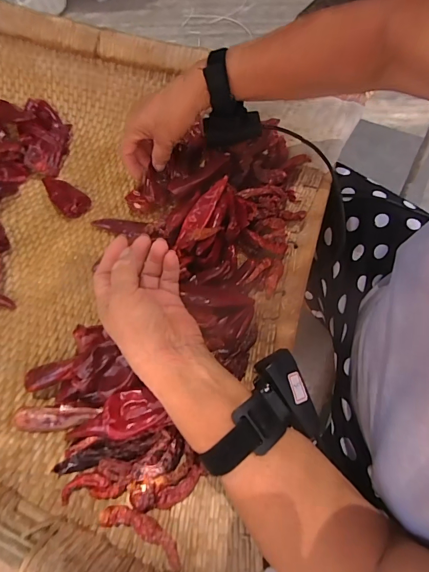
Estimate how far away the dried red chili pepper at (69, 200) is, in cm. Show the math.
Opposite edges: (42, 180), (89, 210)
Physical size ≈ 7.7 cm
Size in the image = √((89 - 42)² + (210 - 180)²) = 56 px
Focal length ≈ 370 px
Depth = focal length · physical size / size in the image = 370 · 7.7 / 56 = 50.9 cm
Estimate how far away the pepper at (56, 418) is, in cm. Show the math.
Opposite edges: (13, 418), (96, 415)
Physical size ≈ 8.2 cm
Size in the image = √((96 - 13)² + (418 - 415)²) = 83 px
Depth = focal length · physical size / size in the image = 370 · 8.2 / 83 = 36.6 cm
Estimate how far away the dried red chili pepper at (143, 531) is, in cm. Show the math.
Opposite edges: (100, 514), (180, 565)
Physical size ≈ 7.4 cm
Size in the image = √((180 - 100)² + (565 - 514)²) = 95 px
Depth = focal length · physical size / size in the image = 370 · 7.4 / 95 = 28.8 cm
